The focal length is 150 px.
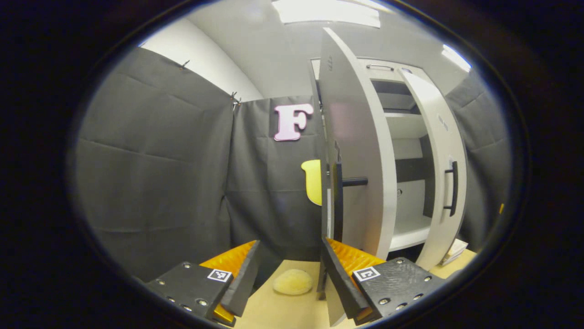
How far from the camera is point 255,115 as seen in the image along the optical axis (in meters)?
1.071

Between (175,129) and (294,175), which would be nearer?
(175,129)

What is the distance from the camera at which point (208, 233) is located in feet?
2.166

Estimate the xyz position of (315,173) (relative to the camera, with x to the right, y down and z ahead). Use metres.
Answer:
(0.141, 0.047, 0.834)

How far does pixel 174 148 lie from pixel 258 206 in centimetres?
62.4

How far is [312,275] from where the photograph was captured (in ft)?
1.896

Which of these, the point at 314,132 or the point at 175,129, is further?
the point at 314,132

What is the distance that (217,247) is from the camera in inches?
26.65

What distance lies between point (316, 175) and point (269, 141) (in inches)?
16.33

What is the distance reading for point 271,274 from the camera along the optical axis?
2.492 ft

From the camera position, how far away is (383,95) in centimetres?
46.0

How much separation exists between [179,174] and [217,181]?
0.292 metres

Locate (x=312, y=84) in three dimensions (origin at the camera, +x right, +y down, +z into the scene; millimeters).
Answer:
(72, -315, 417)

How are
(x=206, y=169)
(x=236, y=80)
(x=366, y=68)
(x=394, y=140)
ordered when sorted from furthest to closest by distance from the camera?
(x=236, y=80) → (x=206, y=169) → (x=394, y=140) → (x=366, y=68)

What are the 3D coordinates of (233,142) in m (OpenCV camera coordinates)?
(-0.427, -0.204, 1.007)

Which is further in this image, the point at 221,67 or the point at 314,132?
the point at 221,67

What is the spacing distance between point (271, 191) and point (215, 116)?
2.374 feet

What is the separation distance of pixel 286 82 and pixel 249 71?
78.3 centimetres

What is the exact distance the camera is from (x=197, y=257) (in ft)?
1.679

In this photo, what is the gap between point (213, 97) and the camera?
0.877 meters

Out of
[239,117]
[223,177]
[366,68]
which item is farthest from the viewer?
[239,117]

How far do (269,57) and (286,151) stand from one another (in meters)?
2.065

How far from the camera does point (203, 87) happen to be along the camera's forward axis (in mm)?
771
